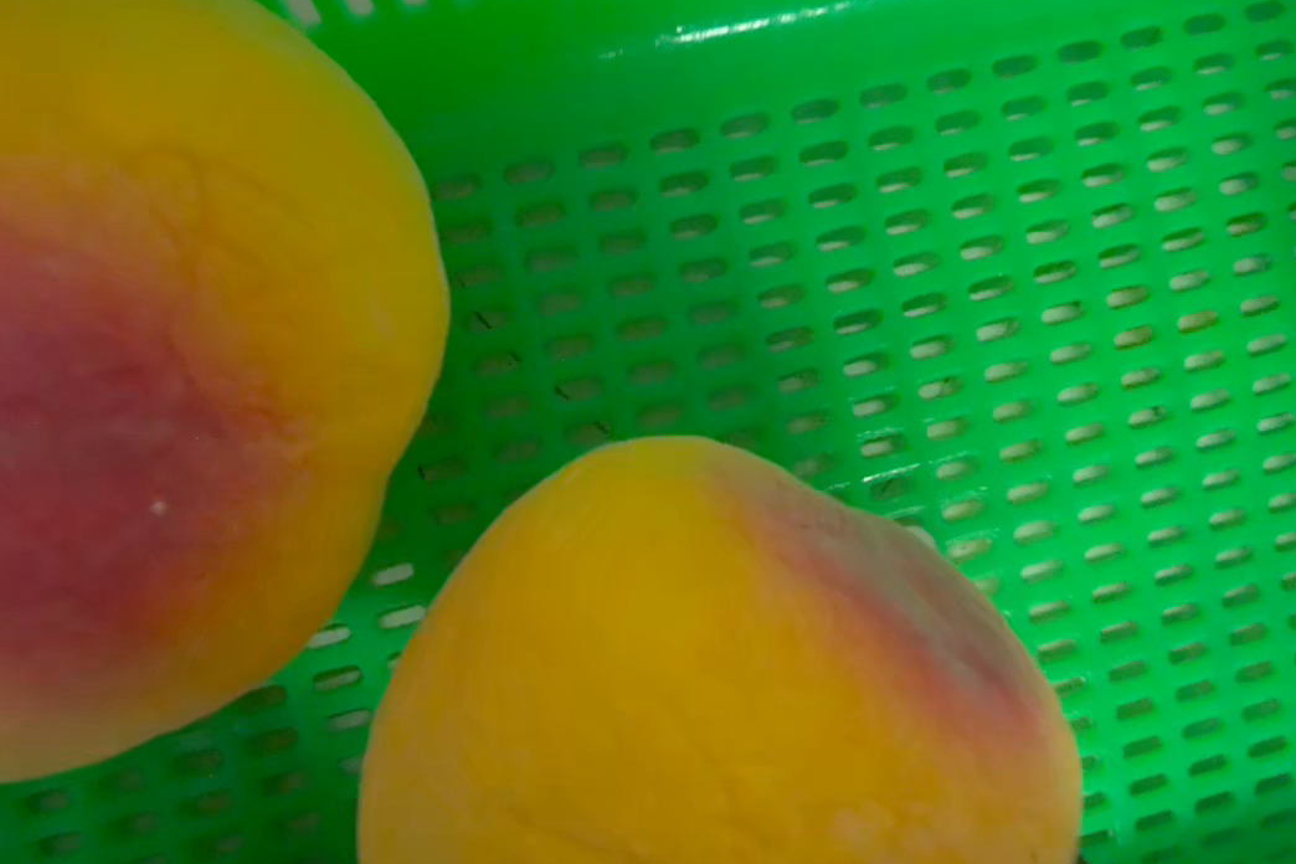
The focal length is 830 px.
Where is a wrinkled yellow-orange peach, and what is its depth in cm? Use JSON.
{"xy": [702, 720], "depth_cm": 6.7}
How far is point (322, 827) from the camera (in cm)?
13.1
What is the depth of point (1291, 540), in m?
0.150
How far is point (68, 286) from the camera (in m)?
0.061
